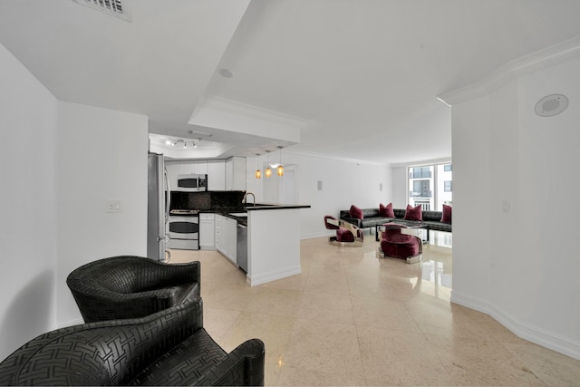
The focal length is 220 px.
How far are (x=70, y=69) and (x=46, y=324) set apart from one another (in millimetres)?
2132

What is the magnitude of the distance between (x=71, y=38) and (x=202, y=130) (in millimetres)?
1867

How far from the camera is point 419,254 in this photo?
4.32 meters

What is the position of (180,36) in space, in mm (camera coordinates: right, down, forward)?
(-646, -928, 1295)

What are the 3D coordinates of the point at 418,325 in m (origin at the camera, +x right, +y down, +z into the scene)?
(1.27, 1.31, 2.17)

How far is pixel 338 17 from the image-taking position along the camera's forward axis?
148 cm

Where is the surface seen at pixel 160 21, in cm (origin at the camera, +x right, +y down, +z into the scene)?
(-69, -92, 117)

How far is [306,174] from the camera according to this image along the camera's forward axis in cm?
657

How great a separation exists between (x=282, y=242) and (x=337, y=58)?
2.59m

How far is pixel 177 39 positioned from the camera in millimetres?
1315

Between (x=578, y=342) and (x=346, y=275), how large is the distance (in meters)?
2.26

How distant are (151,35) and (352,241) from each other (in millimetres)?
5404

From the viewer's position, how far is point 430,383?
1.51 m

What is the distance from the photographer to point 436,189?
318 inches

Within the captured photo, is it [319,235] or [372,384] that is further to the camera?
[319,235]

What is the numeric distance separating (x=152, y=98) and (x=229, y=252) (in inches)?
117

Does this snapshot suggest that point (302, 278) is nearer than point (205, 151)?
Yes

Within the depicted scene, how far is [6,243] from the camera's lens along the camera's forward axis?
138cm

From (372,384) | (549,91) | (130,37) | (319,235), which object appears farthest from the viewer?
(319,235)

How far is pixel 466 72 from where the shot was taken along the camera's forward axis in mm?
2186

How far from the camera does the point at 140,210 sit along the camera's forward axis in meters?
2.41

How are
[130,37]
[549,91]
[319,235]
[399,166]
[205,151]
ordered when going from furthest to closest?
[399,166] > [319,235] > [205,151] > [549,91] > [130,37]

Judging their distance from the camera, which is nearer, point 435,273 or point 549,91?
point 549,91
